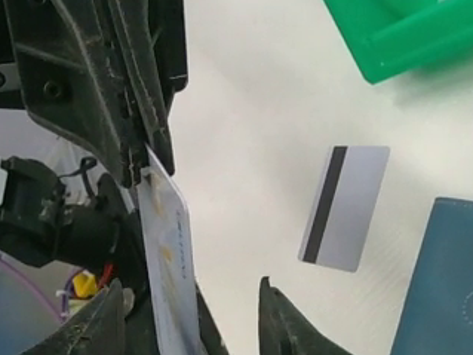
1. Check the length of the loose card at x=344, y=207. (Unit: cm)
8.5 centimetres
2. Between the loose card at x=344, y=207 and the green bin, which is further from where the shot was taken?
the loose card
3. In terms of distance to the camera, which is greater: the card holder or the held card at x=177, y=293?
the card holder
